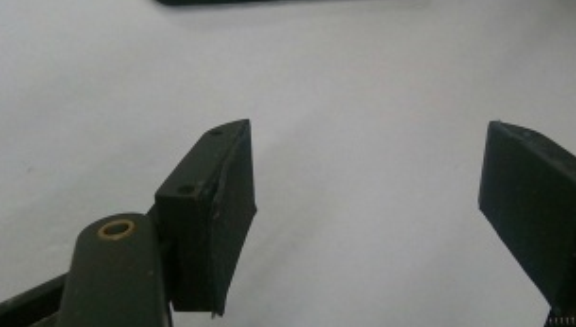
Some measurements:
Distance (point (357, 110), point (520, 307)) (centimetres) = 11.4
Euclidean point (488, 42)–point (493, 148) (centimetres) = 18.7
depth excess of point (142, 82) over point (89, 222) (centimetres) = 2.9
